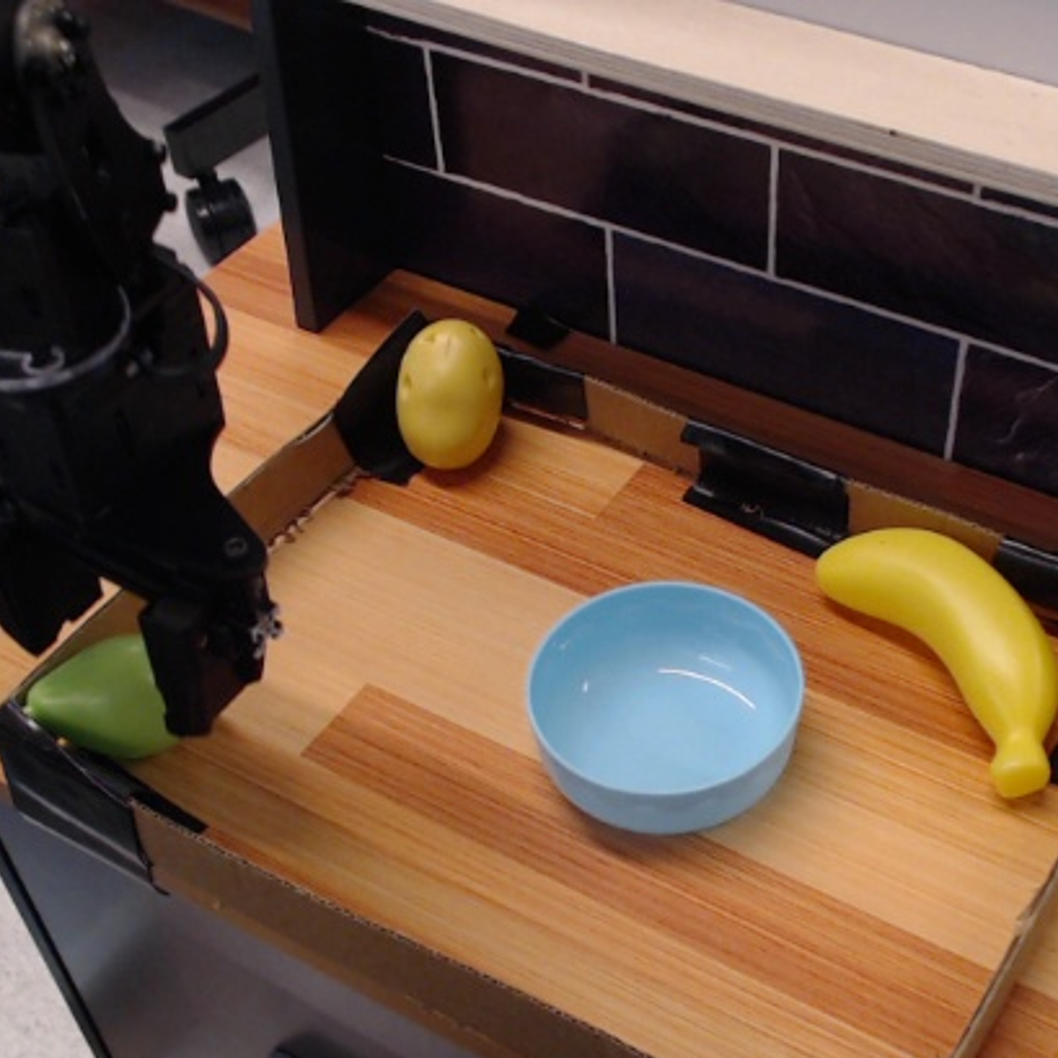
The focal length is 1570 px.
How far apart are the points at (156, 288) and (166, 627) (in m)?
0.076
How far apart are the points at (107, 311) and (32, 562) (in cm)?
9.6
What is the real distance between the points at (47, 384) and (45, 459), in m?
0.027
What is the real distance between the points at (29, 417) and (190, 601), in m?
0.054
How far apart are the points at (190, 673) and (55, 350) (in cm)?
8.5
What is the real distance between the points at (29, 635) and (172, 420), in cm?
8.9
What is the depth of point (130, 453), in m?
0.352
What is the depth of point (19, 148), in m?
0.277
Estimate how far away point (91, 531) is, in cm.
35.4
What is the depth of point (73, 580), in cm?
41.7
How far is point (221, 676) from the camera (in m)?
0.396
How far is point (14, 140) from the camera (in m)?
0.274
